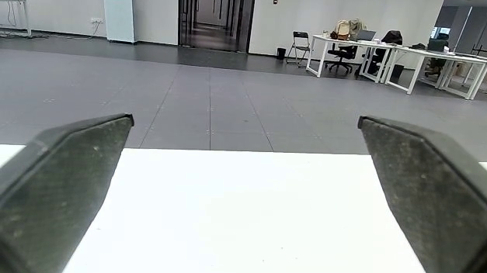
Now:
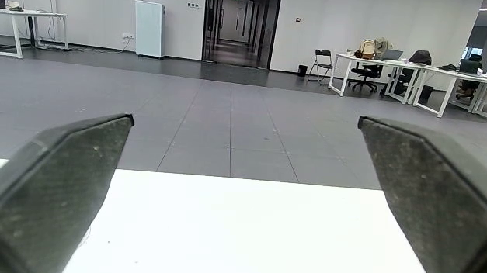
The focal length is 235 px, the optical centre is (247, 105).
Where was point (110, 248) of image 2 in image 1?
hidden
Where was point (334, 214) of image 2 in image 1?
[300, 176]
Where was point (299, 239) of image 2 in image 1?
[266, 198]
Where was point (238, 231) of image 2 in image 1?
[207, 195]
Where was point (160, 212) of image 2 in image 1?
[129, 183]
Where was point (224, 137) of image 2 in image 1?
[204, 121]
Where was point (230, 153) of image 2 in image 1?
[210, 136]
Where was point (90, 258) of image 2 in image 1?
hidden
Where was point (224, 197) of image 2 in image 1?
[194, 167]
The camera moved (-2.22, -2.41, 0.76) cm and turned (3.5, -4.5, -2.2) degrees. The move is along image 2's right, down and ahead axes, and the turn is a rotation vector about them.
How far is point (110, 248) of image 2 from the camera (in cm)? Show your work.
In image 1: hidden, so can't triangulate
Depth by eye ≈ 26.4 cm
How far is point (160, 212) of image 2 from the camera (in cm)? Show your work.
In image 1: (129, 183)
Lens distortion: small
Without the rotation = (129, 183) rotated by (-3.5, 4.5, 2.2) degrees = (146, 192)
Disparity in y = 192 - 212 = -20 px
Pixels from centre = 192 - 105 = 87 px
Depth = (focal length * move down - pixels from centre * move ahead) / disparity = (235 * (-2.41) - 87 * 0.76) / (-20) = (-566.35 - 66.12) / (-20) = -632.47 / (-20) = 31.6 cm
